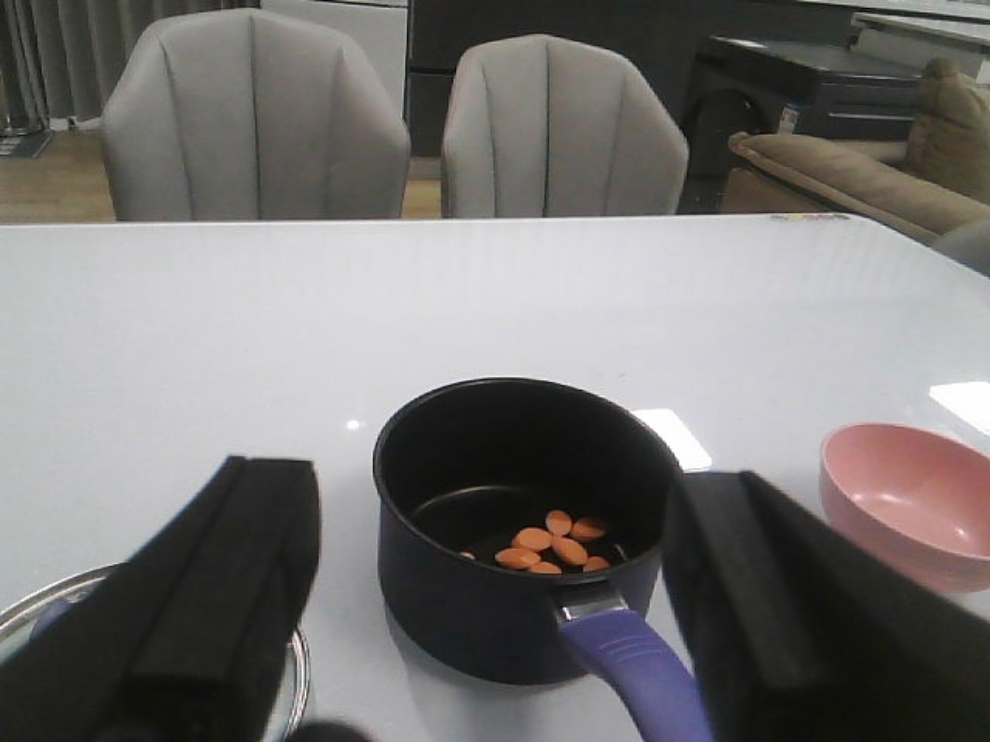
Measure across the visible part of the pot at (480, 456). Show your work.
Physical span ≈ 17.4 cm
Opposite edges: (515, 380), (547, 682)
Span in the image = √((547 - 515)² + (682 - 380)²) = 304 px
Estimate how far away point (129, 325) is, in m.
0.670
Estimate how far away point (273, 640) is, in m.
0.089
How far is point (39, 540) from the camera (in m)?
0.446
